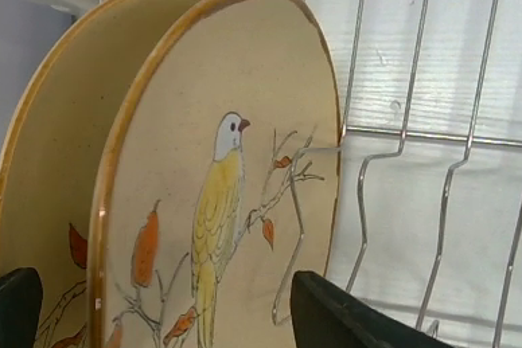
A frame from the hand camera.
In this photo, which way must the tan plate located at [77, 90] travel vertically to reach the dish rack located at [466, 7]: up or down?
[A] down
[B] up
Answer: [B] up
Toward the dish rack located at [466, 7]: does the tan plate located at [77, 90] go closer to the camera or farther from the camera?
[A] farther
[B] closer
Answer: [A] farther
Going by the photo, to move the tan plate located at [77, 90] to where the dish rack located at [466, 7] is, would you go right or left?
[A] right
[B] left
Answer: [A] right
